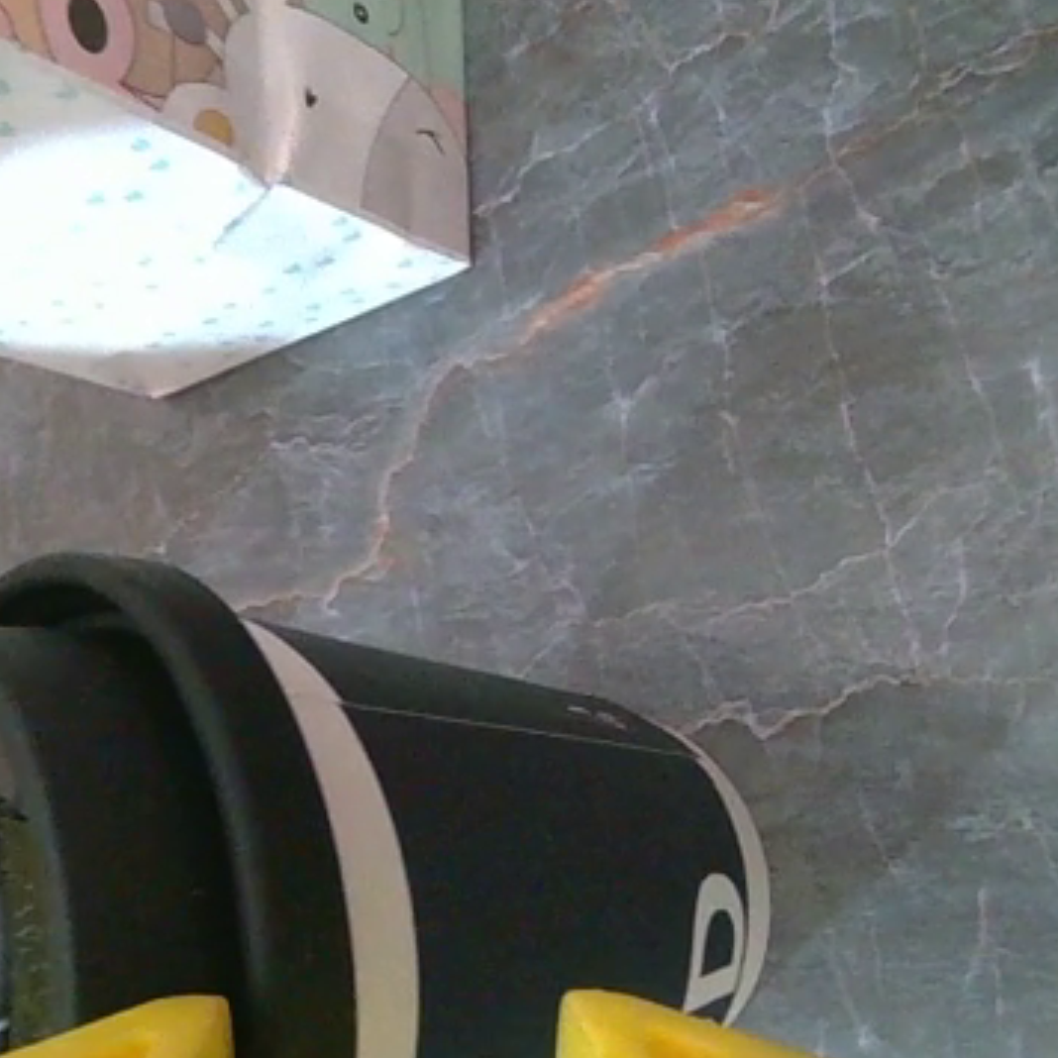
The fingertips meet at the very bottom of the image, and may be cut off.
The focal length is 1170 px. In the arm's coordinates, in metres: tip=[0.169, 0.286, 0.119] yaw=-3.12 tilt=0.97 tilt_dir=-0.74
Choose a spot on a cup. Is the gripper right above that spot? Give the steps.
Cup: at (408, 887)
Where the gripper would land: (394, 1045)
Error right in the image ≈ -0.008 m
Error up in the image ≈ 0.011 m
Image right, in the arm's axes = (cos(yaw), sin(yaw)) = (cos(-3.12), sin(-3.12)) = (-1.000, -0.022)
Image up, in the arm's axes = (-sin(yaw), cos(yaw)) = (0.022, -1.000)
Move = error right · image right + error up · image up = -0.008 · (-1.000, -0.022) + 0.011 · (0.022, -1.000) = (0.008, -0.011) m
Target = tip + move = (0.169, 0.286) + (0.008, -0.011) = (0.177, 0.275) m
Length of the move = √(0.008² + (-0.011)²) = 0.014 m
Lined up (within 0.02 m)? 0.014 < 0.02, so yes
